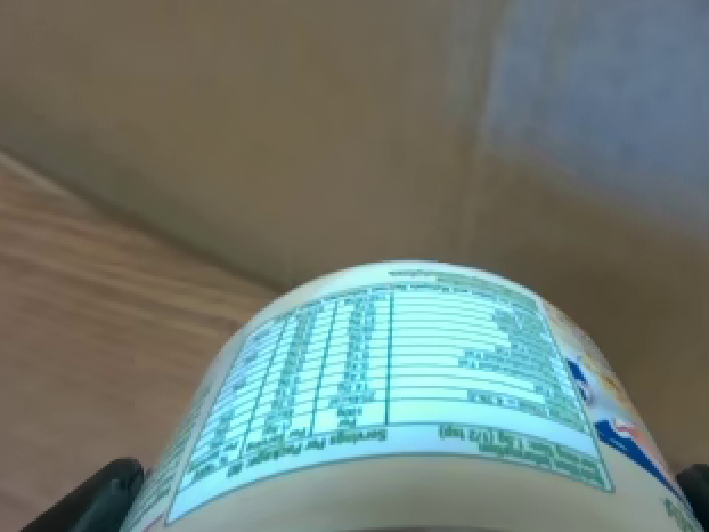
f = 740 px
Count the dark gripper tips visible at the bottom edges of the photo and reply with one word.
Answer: Two
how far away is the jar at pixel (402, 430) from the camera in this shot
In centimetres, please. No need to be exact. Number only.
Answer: 7
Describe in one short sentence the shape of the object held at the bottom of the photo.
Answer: It is rounded and looks cylindrical.
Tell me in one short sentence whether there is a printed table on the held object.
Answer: Yes, a table is printed on its label.
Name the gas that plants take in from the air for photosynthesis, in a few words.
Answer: Carbon dioxide
